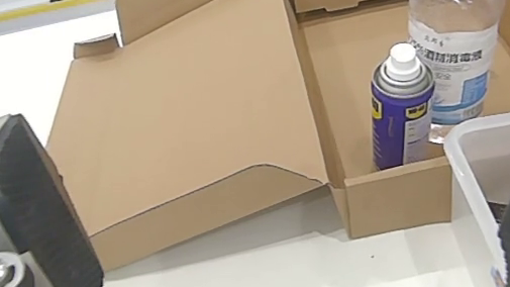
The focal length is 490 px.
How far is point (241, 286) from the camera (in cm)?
35.2
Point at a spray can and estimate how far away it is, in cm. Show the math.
Position in the image: (402, 103)
Edges: (371, 107), (429, 105)
Apparent span = √((429 - 371)² + (107 - 105)²) = 58 px
Physical span ≈ 4.0 cm
Distance from the camera = focal length × physical span / apparent span = 490 × 4.0 / 58 = 33.8 cm
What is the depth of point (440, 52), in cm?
34.4
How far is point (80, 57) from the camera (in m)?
0.58
